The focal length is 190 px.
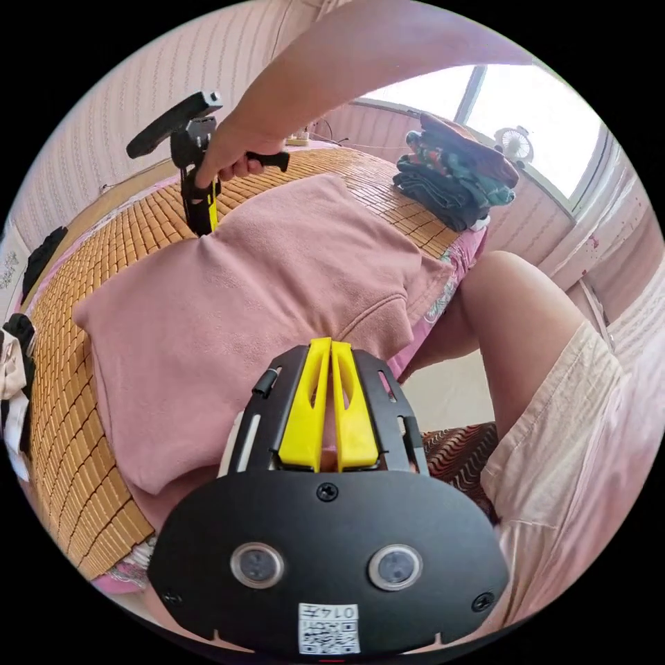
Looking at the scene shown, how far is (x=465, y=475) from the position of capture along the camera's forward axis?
216mm

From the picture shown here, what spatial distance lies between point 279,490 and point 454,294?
16.37 inches

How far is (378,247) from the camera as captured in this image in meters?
0.239

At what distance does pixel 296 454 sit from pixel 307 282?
6.47 inches

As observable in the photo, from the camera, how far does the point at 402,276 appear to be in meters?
0.222

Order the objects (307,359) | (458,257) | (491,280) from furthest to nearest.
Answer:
(458,257)
(491,280)
(307,359)

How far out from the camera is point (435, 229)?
38.1cm

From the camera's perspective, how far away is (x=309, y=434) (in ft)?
0.222

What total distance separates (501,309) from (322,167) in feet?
2.202

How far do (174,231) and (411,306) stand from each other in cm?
43.7

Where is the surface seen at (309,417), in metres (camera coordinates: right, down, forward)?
(-0.010, 0.031, 0.074)

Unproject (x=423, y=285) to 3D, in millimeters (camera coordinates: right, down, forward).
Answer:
(125, -77, 253)

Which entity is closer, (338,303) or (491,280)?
(338,303)

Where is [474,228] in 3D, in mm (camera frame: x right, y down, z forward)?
(427, -340, 450)

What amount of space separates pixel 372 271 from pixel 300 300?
0.094m

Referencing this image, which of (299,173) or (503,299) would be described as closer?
(503,299)

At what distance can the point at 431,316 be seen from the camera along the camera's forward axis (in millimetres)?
282

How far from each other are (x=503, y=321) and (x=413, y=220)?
0.302m

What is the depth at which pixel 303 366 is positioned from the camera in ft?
0.326

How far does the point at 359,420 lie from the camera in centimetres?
7.4

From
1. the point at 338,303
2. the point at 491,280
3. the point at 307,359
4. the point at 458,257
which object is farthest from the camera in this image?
the point at 458,257

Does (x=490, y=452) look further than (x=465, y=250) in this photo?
No

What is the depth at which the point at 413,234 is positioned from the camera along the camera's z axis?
343mm
